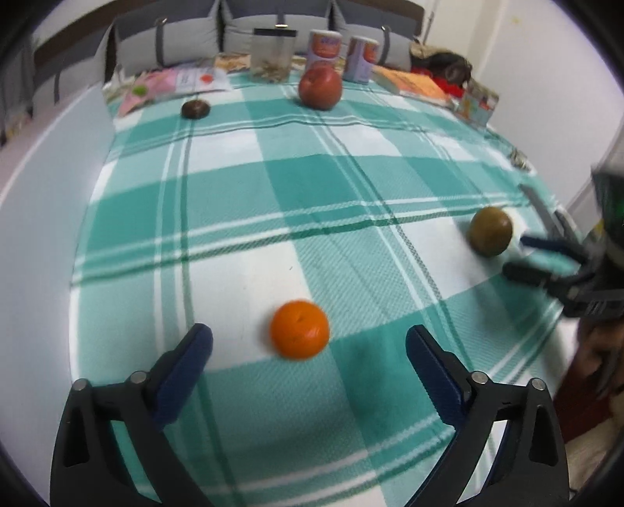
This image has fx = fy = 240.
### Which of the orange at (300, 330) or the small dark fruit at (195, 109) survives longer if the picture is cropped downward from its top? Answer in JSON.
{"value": "the orange"}

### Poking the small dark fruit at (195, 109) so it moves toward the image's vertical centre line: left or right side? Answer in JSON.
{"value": "left"}

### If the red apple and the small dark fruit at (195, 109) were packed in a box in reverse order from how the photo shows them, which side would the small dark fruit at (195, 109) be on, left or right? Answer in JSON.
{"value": "right"}

